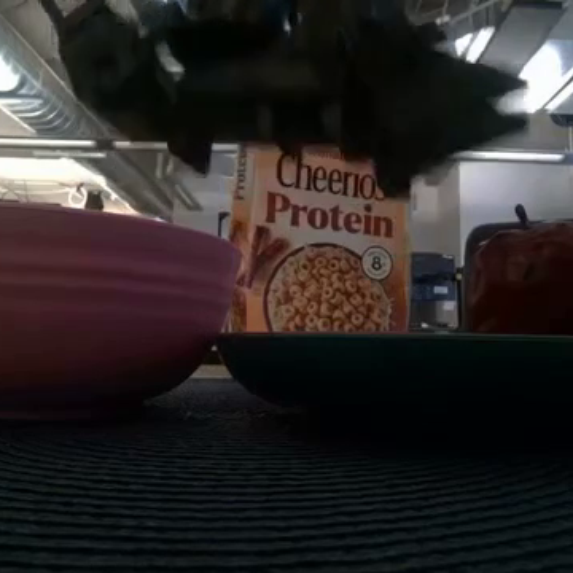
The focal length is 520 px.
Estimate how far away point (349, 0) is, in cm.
29.5
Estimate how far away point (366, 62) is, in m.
0.252
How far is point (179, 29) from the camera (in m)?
0.321
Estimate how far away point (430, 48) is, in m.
0.260
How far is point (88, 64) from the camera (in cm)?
31.6
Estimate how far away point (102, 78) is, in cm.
31.4
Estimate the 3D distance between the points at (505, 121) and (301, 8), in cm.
13.5
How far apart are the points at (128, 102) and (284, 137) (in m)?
0.100
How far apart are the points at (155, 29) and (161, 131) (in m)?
0.065
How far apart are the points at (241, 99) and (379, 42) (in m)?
0.096
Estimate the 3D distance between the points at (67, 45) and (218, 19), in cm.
9.6
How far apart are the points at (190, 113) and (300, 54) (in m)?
0.130
